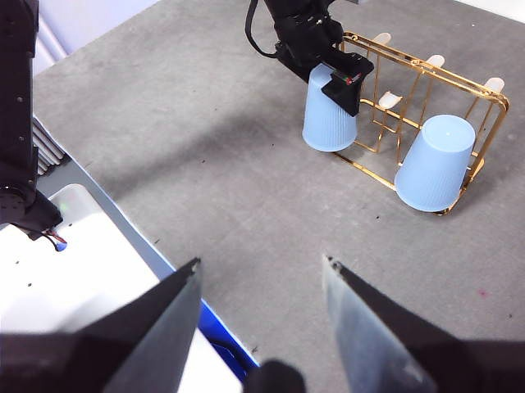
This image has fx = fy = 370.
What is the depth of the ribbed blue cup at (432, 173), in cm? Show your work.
Actual size ≈ 12.5 cm
Endpoints: (415, 208), (460, 118)
Apparent size = √((460 - 415)² + (208 - 118)²) = 101 px
Depth = focal length × actual size / apparent size = 370 × 12.5 / 101 = 45.8 cm
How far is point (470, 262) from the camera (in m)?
0.484
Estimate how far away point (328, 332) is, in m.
0.461
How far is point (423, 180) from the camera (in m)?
0.447
